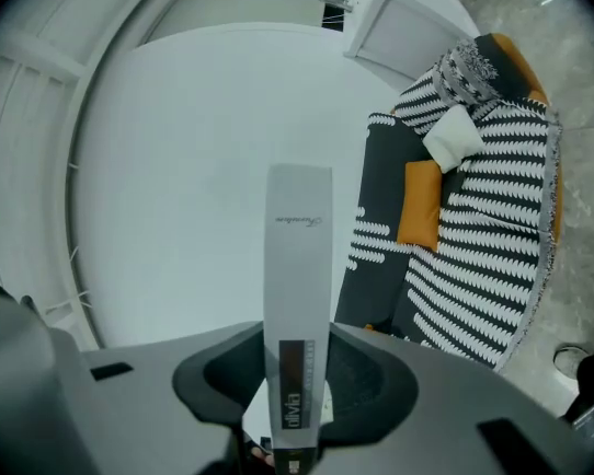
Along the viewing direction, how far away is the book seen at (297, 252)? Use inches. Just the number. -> 3.5
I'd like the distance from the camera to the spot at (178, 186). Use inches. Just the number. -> 29.5
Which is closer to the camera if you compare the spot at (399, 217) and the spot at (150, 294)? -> spot at (399, 217)
